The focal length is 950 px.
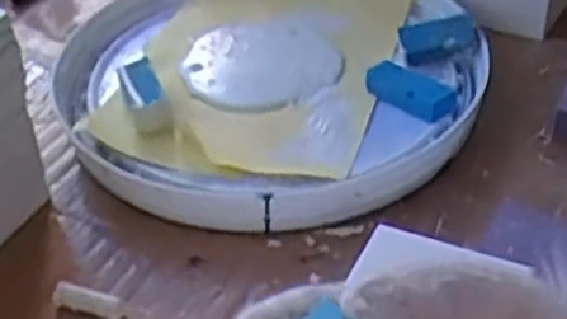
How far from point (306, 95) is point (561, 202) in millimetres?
193

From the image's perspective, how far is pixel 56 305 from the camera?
56.6cm

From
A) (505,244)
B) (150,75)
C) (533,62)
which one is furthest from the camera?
(533,62)

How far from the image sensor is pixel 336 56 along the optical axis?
735 mm

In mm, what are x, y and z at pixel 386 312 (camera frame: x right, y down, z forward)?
(31, 46, 286)

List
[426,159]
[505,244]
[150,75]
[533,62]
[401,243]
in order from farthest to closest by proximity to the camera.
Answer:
[533,62]
[150,75]
[426,159]
[505,244]
[401,243]

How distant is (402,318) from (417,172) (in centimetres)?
32.6

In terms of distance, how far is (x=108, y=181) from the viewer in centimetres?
63.1

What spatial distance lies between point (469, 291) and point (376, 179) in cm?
29.4

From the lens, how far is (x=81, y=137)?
64.8 cm

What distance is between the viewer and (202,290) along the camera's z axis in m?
0.573

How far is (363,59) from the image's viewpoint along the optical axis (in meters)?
0.723

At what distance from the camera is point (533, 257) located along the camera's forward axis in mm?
542

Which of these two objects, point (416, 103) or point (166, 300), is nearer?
point (166, 300)

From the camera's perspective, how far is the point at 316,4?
2.572 ft

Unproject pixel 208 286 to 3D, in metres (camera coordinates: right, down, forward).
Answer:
(-0.045, 0.076, 0.574)

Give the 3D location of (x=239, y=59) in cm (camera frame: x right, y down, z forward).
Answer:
(-3.3, -7.5, 71.6)

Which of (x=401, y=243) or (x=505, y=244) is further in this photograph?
(x=505, y=244)

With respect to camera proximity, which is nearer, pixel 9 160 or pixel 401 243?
pixel 401 243

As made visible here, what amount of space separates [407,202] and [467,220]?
40mm

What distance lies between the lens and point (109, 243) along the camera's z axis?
644 millimetres

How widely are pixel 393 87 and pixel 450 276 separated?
38.6cm

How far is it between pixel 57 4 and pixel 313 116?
35.3 centimetres
